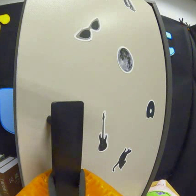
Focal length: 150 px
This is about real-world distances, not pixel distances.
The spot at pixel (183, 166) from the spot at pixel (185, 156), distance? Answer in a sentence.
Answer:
The distance is about 0.091 meters.
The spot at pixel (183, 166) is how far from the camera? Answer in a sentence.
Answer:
The camera is 0.912 meters from the spot at pixel (183, 166).
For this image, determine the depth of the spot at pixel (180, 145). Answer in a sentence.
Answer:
That's 0.974 meters.
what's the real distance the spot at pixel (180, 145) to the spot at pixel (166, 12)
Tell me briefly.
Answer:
roughly 1.195 meters
